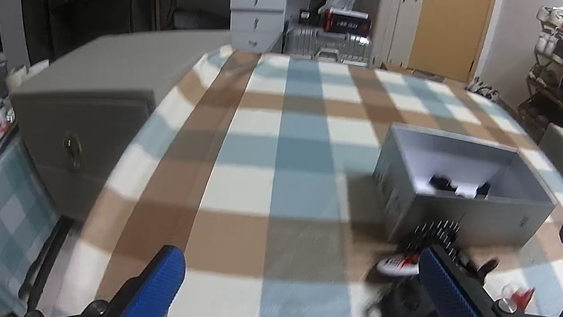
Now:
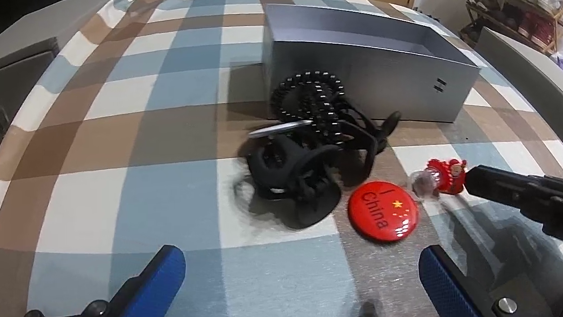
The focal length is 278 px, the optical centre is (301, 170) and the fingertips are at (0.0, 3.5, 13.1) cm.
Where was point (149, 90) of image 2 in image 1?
[268, 189]
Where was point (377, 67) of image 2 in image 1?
[484, 213]
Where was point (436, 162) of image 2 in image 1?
[513, 296]
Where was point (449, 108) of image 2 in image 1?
[524, 236]
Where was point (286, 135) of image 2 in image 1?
[418, 281]
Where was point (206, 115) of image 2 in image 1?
[332, 235]
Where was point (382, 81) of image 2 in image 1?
[484, 222]
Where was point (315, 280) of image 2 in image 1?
out of view
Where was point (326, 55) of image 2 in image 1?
[451, 206]
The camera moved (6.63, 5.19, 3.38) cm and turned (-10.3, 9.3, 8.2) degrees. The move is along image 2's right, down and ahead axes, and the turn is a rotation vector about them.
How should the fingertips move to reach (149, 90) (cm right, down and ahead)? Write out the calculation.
In image 1: (268, 189)
Lens distortion: too large to triangulate
Estimated depth ≈ 21.9 cm
Right of the camera ≈ -14.0 cm
Down from the camera ≈ -7.4 cm
From the fingertips = (right, down, depth) - fingertips = (-14.0, -7.4, 21.9) - (0.0, 3.5, 13.1) = (-14.0, -10.9, 8.8) cm
Between the fingers? no
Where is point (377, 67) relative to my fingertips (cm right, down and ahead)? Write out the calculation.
In image 1: (484, 213)
Lens distortion: too large to triangulate
Estimated depth ≈ 18.4 cm
Right of the camera ≈ 5.5 cm
Down from the camera ≈ -7.4 cm
From the fingertips = (right, down, depth) - fingertips = (5.5, -7.4, 18.4) - (0.0, 3.5, 13.1) = (5.5, -10.9, 5.3) cm
Between the fingers? no
